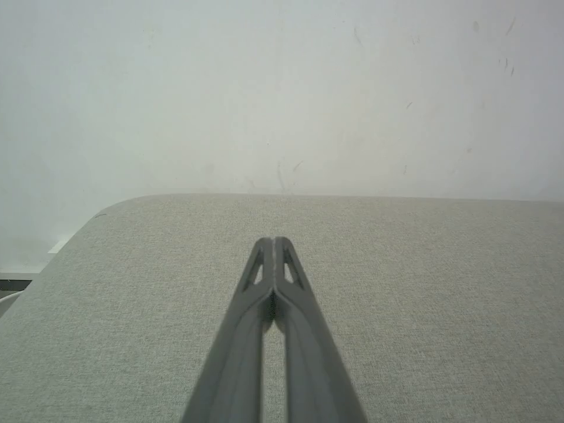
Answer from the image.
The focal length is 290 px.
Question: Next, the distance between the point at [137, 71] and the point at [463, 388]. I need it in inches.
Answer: 24.0 in

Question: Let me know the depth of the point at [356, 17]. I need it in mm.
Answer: 463 mm

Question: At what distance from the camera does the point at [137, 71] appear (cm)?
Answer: 49.5 cm

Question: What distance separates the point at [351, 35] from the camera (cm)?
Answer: 47.7 cm

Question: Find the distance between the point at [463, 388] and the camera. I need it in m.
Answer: 0.198 m

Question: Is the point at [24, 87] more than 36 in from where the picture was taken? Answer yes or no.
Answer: No

